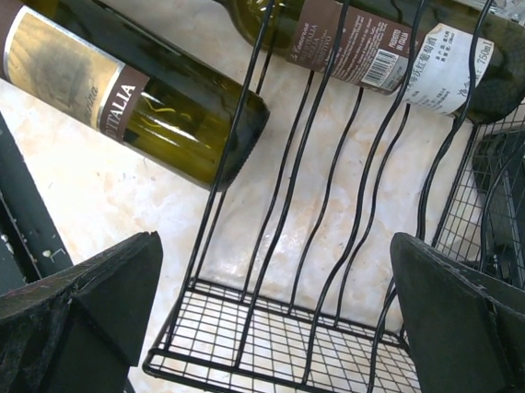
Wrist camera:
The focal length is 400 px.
Question: To center the gripper on the label at pixel (13,40), go left or right?
Answer: Left.

Question: To center the gripper on the wine bottle at pixel (370,63), go left or right?
Answer: Right.

Question: To center the gripper on the rack at pixel (264,350), go left or right?
Answer: Left.

Question: How far to go forward till I'm level with the label at pixel (13,40)?
Answer: 12.1 cm.

Question: Would moving the gripper 7 cm in its pointing direction leave it still before the wine bottle at pixel (370,63)? Yes or no?
Answer: Yes.

